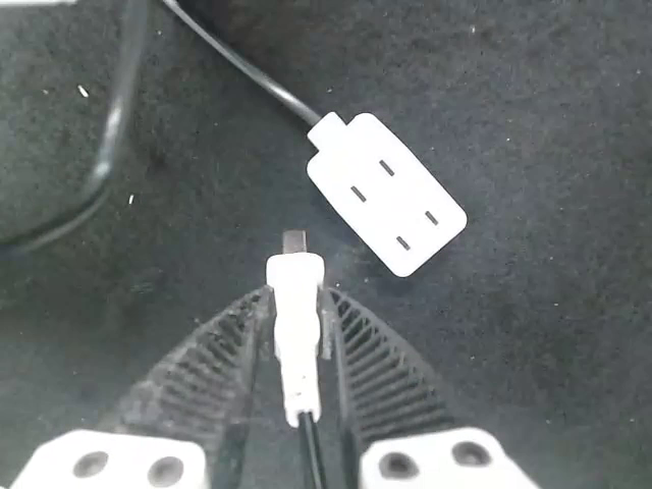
Prompt: How much is the width of the white two-slot socket block at pixel (368,173)? Round it. Say it as you would aloud.
Response: three centimetres

Prompt: how long the white two-slot socket block at pixel (368,173) is? Round it. Say it as you would aloud.
Response: six centimetres

